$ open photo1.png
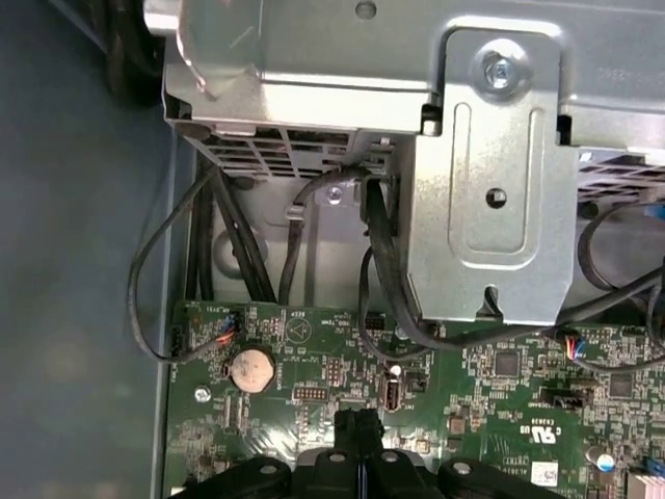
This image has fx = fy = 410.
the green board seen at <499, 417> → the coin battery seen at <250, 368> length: 12 cm
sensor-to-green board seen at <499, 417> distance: 20 cm
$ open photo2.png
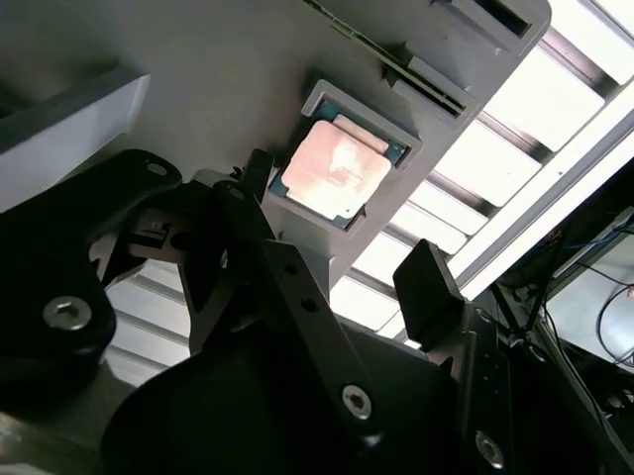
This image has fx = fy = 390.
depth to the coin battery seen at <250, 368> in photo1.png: 19 cm
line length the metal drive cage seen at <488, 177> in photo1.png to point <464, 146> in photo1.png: 1 cm
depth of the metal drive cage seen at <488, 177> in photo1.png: 12 cm
